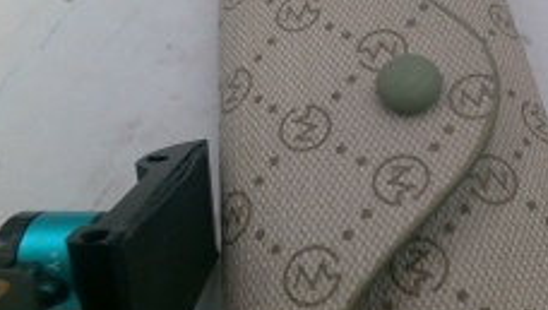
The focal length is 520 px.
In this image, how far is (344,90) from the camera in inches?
3.29

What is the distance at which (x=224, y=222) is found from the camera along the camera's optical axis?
0.083 meters

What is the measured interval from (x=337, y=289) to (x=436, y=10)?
0.049 meters

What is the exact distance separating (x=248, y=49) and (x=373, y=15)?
24mm

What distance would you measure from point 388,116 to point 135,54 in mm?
77

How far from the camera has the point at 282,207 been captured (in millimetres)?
79

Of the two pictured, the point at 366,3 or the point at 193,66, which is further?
the point at 193,66

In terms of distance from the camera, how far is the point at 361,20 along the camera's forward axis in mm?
89

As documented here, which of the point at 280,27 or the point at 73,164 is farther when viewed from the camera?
the point at 73,164

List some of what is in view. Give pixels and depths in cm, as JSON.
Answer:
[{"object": "pouch", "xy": [378, 157], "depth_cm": 7.7}]

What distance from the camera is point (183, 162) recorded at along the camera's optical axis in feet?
0.282

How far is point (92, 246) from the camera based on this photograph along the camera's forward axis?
0.066 m

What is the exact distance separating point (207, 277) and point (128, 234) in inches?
1.07

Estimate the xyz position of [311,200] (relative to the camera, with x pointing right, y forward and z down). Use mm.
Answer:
(6, 77, 7)

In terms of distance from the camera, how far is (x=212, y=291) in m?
0.093

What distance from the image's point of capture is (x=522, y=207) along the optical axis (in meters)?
0.075

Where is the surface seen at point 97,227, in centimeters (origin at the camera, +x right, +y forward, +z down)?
(-2.2, 7.0, 0.9)

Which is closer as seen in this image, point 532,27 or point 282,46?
point 282,46
